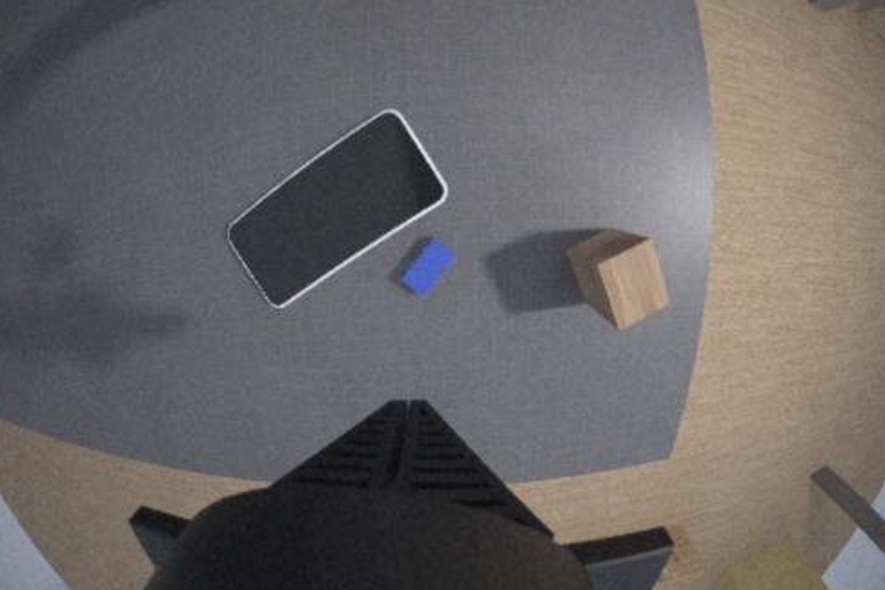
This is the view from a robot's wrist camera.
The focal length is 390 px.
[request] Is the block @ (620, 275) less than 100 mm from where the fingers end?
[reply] No
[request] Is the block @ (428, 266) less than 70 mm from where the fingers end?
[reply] No
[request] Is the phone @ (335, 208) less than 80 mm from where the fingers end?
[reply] No
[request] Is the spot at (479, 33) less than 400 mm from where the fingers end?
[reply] Yes
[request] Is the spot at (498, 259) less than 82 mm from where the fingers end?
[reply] No
